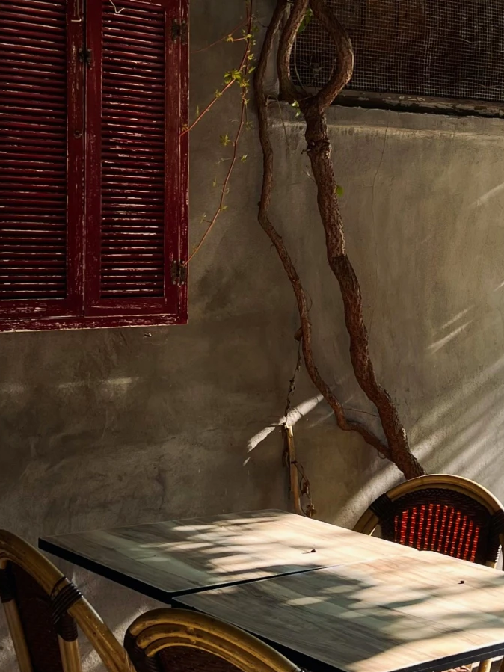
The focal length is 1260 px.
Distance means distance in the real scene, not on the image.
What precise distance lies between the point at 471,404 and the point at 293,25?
1.91 m

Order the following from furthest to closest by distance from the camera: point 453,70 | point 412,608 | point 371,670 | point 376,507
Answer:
1. point 453,70
2. point 376,507
3. point 412,608
4. point 371,670

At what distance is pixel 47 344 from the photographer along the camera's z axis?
4.25m

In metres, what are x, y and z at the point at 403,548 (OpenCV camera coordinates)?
(0.44, 0.62, 3.72)

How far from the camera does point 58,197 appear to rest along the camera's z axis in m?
4.21

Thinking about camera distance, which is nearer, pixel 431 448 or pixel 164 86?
pixel 164 86

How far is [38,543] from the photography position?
4.07m

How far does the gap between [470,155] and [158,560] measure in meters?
2.80

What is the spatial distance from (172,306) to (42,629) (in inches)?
60.6

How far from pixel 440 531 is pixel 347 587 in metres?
0.89

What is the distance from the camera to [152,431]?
4528mm

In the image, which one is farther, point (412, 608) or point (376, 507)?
point (376, 507)

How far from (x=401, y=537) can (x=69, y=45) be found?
195 cm

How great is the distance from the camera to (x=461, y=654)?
8.87ft

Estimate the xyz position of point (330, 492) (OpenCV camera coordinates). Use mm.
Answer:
(320, 630, 5141)

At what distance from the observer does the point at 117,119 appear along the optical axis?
171 inches

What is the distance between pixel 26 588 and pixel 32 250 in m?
1.28

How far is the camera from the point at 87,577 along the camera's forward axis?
4.43m

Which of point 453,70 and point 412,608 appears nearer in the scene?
point 412,608

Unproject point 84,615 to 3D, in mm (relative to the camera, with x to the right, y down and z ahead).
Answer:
(-393, 657, 3027)

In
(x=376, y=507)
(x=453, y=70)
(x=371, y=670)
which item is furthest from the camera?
(x=453, y=70)

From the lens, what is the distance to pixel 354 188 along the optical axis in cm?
512

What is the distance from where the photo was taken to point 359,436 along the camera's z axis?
5202 mm
